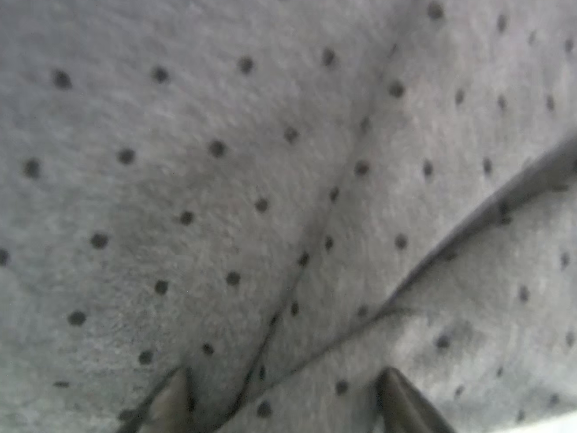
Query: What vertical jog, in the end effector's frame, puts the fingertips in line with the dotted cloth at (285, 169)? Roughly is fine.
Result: up: 0.06 m
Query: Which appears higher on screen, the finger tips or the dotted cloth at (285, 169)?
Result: the dotted cloth at (285, 169)
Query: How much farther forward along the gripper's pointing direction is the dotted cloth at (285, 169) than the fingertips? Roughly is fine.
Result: 0.02 m
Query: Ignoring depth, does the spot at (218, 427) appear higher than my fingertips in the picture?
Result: no
